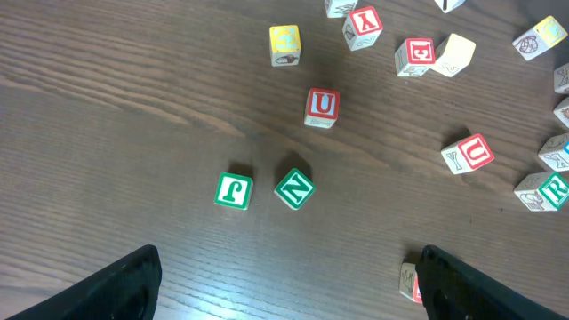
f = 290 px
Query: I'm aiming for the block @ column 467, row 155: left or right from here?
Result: Hmm, right.
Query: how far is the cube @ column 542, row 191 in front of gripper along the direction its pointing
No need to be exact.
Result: About 17 centimeters.
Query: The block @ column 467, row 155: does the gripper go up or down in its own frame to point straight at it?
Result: Move down.
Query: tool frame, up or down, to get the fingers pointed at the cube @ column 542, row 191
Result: Shift down.
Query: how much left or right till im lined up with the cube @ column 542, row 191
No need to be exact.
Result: It's 26 centimeters right.
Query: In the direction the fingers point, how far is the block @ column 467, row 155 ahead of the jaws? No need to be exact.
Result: Something like 19 centimeters.
